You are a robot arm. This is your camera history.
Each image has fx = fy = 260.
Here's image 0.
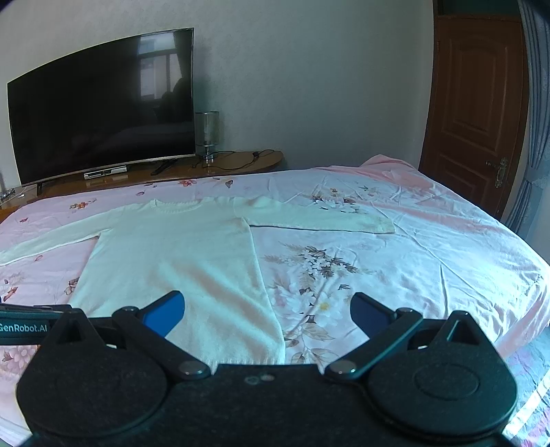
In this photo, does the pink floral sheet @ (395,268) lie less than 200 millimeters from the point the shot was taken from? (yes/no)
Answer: No
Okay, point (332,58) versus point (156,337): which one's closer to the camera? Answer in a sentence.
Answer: Looking at point (332,58) and point (156,337), the camera sits closer to point (156,337).
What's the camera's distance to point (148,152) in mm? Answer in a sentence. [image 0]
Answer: From the look of it, point (148,152) is 1224 millimeters from the camera.
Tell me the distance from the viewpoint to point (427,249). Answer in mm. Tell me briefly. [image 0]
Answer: Measured from the camera, point (427,249) is 543 millimeters away.
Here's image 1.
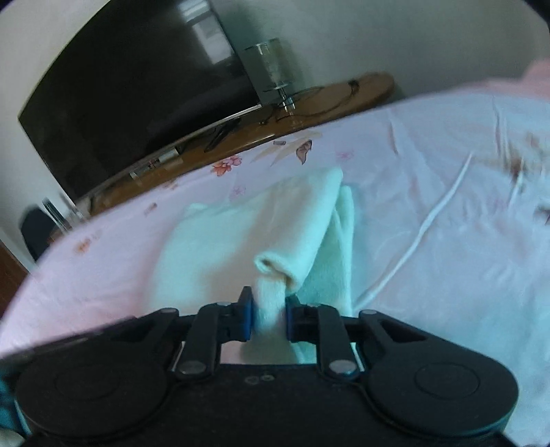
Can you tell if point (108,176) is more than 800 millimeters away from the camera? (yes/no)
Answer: Yes
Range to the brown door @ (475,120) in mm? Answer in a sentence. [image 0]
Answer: In camera coordinates, the brown door @ (475,120) has a depth of 1165 millimeters.
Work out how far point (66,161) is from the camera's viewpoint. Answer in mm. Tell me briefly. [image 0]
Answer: Looking through the camera, point (66,161) is about 1089 millimeters away.
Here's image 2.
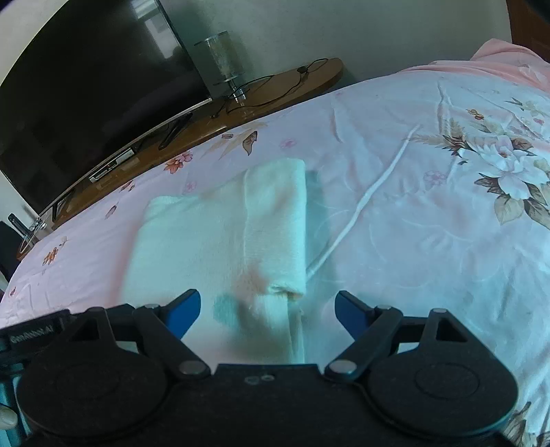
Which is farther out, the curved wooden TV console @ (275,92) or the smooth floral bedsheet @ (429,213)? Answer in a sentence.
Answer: Between the curved wooden TV console @ (275,92) and the smooth floral bedsheet @ (429,213), the one lying at greater depth is the curved wooden TV console.
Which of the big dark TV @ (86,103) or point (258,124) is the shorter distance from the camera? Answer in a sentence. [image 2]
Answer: Depth-wise, of the big dark TV @ (86,103) and point (258,124), the nearer is point (258,124).
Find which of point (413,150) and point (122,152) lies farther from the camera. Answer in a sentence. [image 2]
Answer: Between point (413,150) and point (122,152), the one lying at greater depth is point (122,152).
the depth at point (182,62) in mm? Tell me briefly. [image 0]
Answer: Point (182,62) is at a depth of 1010 millimeters.
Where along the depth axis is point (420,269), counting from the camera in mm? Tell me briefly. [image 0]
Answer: The image puts point (420,269) at a depth of 480 millimeters.
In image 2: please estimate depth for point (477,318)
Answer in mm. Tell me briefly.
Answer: The distance from the camera to point (477,318) is 124 millimeters.
